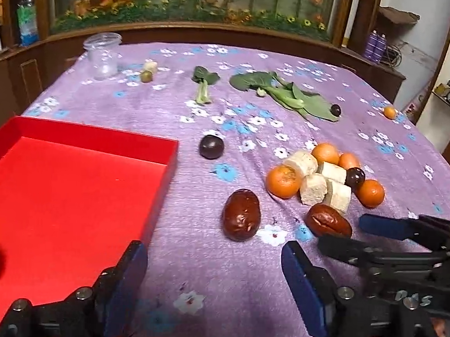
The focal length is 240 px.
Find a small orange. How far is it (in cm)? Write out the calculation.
Pixel: (283, 183)
Endpoints: (267, 173), (298, 189)
Size in the image = sqrt((298 - 267)**2 + (189 - 173)**2) = 35 px
Physical size ~ 3.5 cm
Distance from the camera = focal length * physical size / size in the image = 240 * 3.5 / 35 = 24.0 cm
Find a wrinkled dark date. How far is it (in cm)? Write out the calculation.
Pixel: (242, 213)
Endpoints: (221, 215), (260, 215)
Size in the image = 260 - 221 = 39 px
Physical size ~ 3.1 cm
Distance from the camera = focal length * physical size / size in the image = 240 * 3.1 / 39 = 19.1 cm
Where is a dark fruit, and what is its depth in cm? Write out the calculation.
Pixel: (212, 146)
Endpoints: (198, 147), (224, 147)
Size in the image = 224 - 198 = 26 px
Physical size ~ 2.8 cm
Distance from the camera = focal length * physical size / size in the image = 240 * 2.8 / 26 = 25.8 cm
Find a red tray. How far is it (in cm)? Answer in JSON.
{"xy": [60, 197], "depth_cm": 20.0}
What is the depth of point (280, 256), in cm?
19.0
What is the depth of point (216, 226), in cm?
20.7
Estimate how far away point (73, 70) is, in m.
0.435
